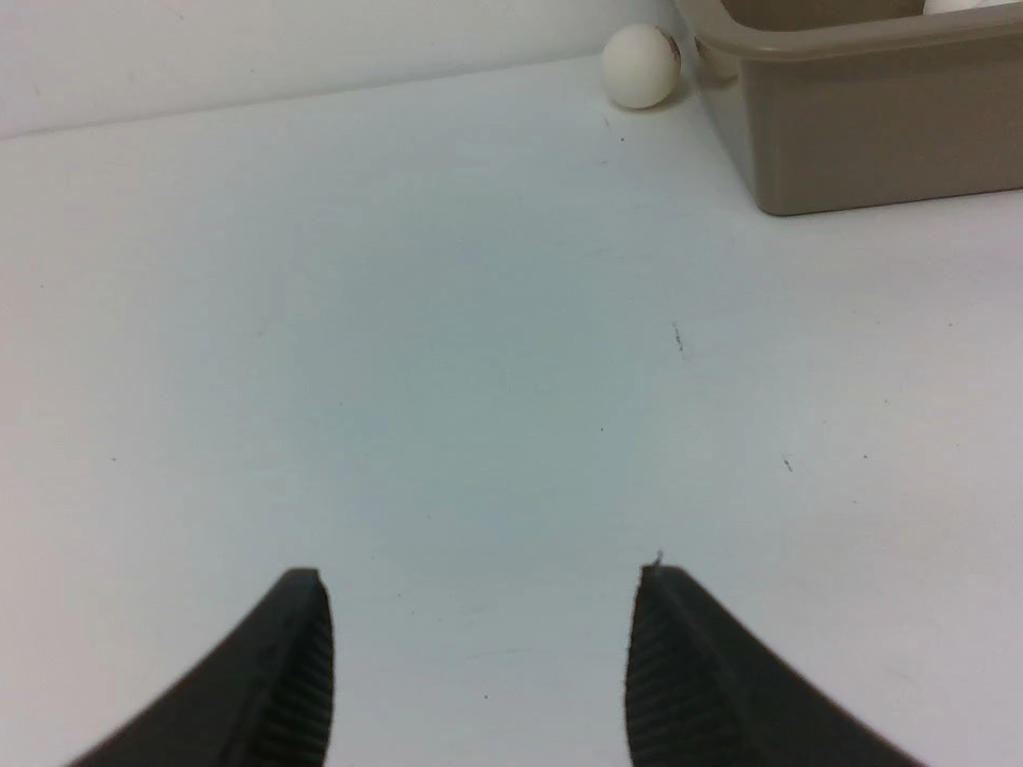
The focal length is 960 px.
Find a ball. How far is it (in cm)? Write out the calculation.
Position in the image: (643, 49)
Endpoints: (602, 66), (679, 66)
Size in the image = 679 - 602 = 77 px
Actual size ≈ 3.9 cm
Distance from the camera = focal length * actual size / size in the image = 960 * 3.9 / 77 = 48.6 cm
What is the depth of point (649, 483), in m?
0.318
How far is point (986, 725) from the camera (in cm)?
24.4
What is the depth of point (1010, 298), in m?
0.359
